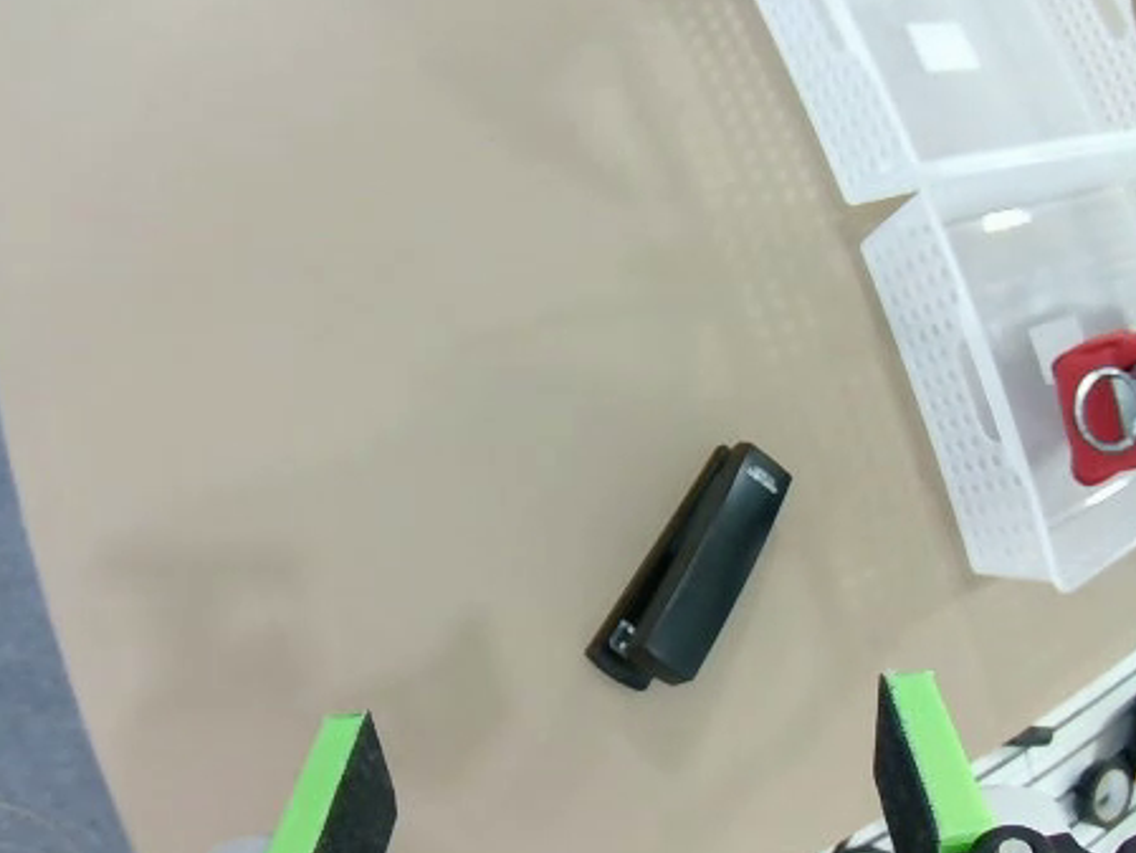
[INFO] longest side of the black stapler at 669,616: 0.12 metres
